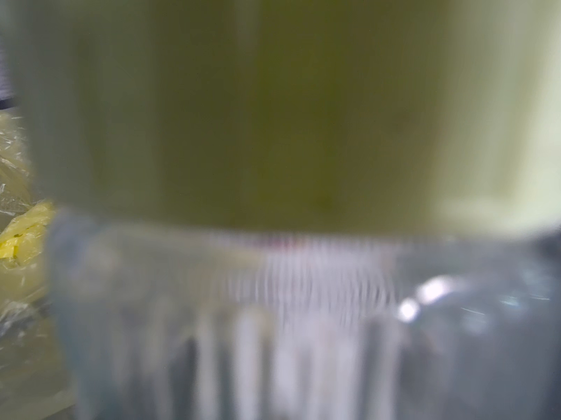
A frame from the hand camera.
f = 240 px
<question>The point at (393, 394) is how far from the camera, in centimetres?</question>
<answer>6.4 cm.</answer>
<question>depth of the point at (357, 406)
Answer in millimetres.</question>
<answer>86 mm.</answer>
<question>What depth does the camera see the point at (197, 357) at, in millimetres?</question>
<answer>82 mm.</answer>
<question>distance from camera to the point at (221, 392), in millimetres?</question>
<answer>77 mm.</answer>
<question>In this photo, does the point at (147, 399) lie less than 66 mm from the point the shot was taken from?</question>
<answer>No.</answer>
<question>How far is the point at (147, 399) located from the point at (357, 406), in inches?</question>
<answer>3.0 in.</answer>
